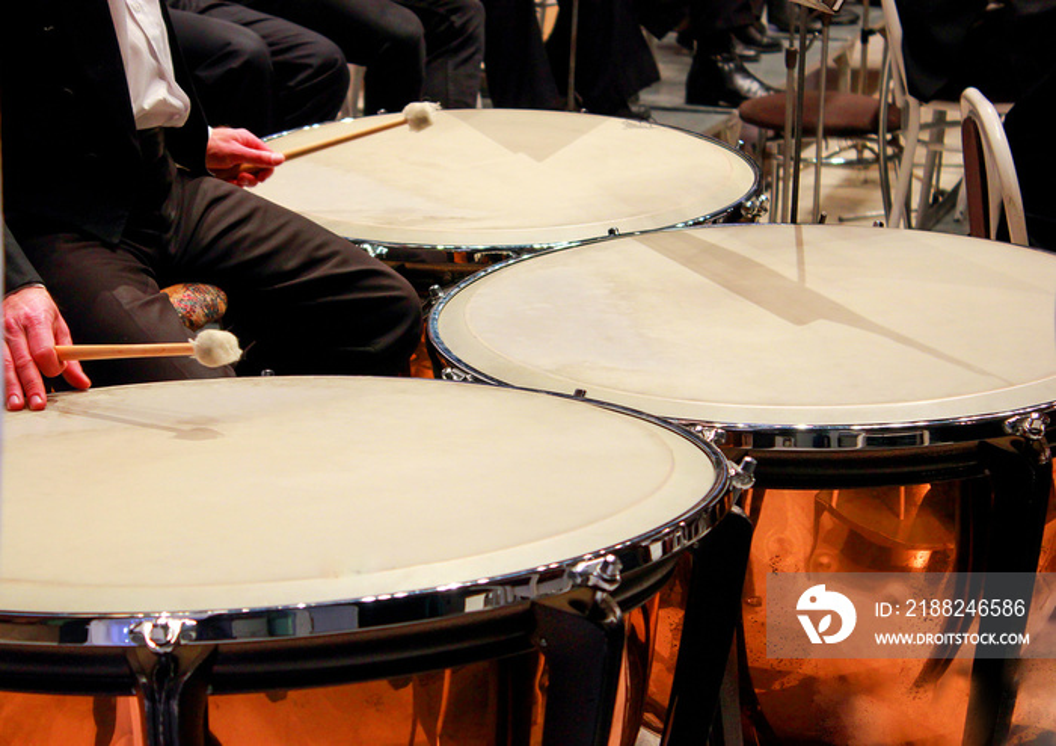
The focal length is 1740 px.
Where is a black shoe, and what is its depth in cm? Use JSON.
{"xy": [721, 82], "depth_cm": 473.8}
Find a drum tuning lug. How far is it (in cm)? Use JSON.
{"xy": [163, 633], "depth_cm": 143.9}
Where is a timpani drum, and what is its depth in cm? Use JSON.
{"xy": [510, 181], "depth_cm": 250.1}
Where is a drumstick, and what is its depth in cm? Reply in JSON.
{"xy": [195, 348], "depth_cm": 171.6}
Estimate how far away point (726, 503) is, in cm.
163.9
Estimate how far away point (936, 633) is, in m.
1.836
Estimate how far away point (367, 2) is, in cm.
357.1
